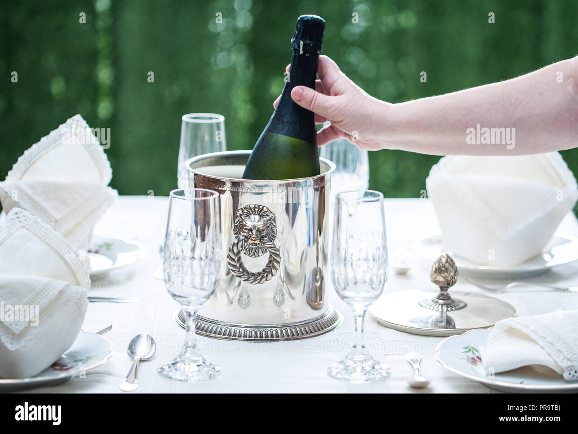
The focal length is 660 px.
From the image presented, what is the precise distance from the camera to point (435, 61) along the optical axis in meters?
3.45

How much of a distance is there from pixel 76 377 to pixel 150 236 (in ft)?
2.45

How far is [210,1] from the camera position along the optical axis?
3.35 m

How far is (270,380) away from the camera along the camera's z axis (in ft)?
2.87

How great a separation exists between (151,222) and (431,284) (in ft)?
2.53

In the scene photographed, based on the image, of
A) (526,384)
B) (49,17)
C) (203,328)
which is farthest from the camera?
(49,17)

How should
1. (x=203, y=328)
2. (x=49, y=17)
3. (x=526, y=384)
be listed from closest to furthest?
1. (x=526, y=384)
2. (x=203, y=328)
3. (x=49, y=17)

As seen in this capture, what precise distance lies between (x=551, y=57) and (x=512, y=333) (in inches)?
115

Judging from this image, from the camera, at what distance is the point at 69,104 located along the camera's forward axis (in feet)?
11.3

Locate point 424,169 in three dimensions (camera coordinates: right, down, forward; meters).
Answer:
(0.74, -0.26, 3.62)

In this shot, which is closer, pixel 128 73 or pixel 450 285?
pixel 450 285

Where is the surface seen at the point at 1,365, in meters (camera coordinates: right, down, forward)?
(-0.35, 0.18, 0.80)

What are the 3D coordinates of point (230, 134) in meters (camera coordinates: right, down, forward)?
(-0.31, -0.43, 3.51)

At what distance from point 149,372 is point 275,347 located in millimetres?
195

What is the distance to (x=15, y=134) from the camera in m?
3.42

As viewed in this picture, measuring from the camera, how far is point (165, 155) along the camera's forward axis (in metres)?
3.54

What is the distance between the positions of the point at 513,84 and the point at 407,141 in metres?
0.21

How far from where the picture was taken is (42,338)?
814 millimetres

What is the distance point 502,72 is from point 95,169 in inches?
107

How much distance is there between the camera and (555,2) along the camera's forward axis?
11.2 feet

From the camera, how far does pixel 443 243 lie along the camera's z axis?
4.81 feet

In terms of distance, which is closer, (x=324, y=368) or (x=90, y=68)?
(x=324, y=368)

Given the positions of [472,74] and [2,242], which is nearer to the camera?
[2,242]
